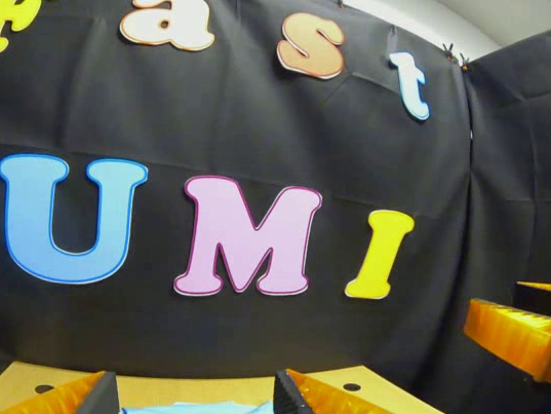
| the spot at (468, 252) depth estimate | 117.6 cm. |
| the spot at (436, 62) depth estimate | 110.8 cm. |
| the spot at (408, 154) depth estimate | 104.1 cm. |
